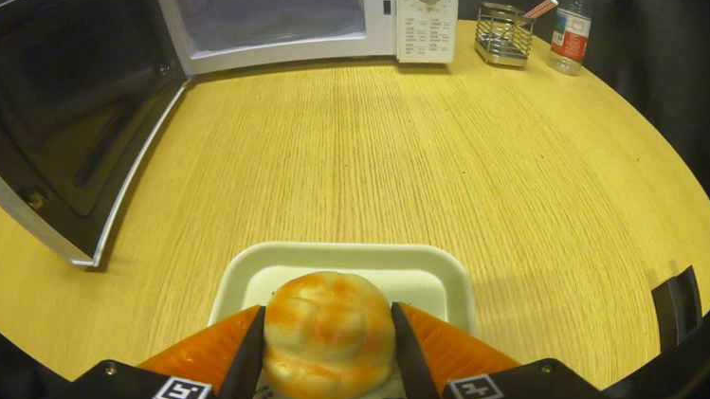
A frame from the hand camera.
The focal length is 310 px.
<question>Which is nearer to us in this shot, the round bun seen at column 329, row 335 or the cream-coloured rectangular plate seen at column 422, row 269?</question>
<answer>The round bun.</answer>
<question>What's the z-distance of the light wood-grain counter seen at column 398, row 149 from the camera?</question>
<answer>Approximately 262 millimetres.</answer>
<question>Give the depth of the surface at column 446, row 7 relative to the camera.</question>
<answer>Approximately 288 millimetres.</answer>
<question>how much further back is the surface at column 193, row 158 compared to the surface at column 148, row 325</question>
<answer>Approximately 111 millimetres.</answer>
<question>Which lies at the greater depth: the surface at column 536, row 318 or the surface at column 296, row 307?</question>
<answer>The surface at column 536, row 318.</answer>
